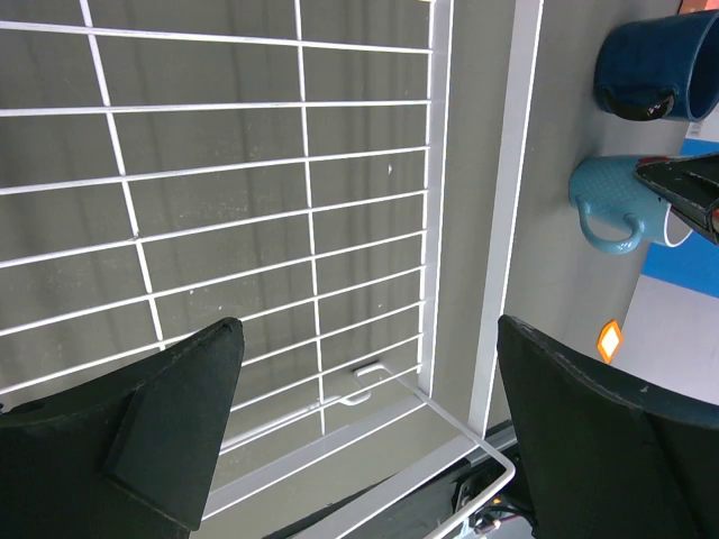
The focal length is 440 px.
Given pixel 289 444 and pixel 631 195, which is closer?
pixel 289 444

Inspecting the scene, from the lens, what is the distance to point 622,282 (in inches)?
24.81

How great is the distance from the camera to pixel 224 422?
0.131 meters

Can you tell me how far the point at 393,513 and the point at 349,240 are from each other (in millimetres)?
319

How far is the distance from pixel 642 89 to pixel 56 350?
0.482 m

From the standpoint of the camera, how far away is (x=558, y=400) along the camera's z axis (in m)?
0.099

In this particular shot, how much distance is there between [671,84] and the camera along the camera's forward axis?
1.206 feet

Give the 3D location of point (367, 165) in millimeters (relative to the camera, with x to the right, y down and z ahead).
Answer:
(2, -71, 299)

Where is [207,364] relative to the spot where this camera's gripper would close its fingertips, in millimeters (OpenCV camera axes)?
(-43, 6, -32)

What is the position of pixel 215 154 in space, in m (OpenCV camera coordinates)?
(-0.081, -0.063, 0.237)

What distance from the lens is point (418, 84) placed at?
30.2 centimetres

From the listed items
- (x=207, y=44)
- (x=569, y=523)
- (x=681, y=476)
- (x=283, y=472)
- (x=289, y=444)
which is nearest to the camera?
(x=681, y=476)

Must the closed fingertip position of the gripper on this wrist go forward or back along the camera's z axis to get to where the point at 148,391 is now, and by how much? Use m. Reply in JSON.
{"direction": "back", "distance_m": 0.062}

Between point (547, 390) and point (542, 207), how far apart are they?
374 mm

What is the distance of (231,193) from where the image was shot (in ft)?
0.818

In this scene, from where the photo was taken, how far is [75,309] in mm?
221

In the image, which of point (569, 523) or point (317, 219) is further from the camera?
point (317, 219)

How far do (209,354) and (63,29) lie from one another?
13.0cm

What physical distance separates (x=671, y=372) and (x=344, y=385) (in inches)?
23.73

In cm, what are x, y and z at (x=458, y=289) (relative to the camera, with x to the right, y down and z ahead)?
(8.6, 1.7, 40.4)

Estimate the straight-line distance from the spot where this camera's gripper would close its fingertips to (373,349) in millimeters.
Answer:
219

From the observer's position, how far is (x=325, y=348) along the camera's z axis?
0.330m

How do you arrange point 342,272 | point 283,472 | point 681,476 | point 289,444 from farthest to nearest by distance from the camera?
point 289,444, point 342,272, point 283,472, point 681,476

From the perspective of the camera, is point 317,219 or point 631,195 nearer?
point 317,219

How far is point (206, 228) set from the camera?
0.236 metres

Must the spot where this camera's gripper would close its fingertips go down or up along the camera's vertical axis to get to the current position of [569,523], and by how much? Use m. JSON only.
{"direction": "down", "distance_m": 0.036}

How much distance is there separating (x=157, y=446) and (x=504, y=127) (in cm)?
20.5
